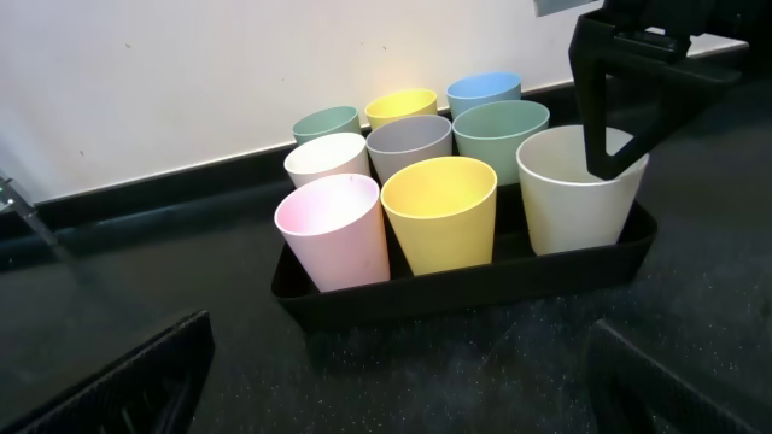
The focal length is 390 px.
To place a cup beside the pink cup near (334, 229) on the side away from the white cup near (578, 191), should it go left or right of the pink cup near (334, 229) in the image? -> left
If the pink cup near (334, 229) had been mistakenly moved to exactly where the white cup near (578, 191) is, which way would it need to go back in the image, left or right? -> left
